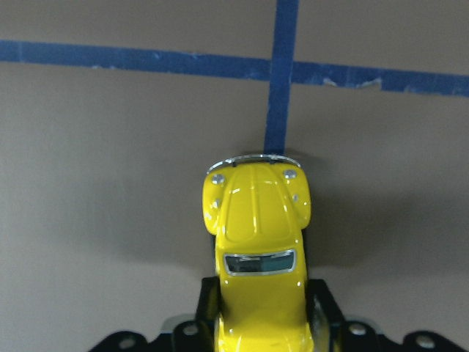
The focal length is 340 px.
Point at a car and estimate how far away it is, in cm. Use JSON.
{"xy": [256, 199], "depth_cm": 14.3}
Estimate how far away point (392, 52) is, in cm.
15.5
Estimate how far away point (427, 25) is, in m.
0.153
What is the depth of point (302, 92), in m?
0.158
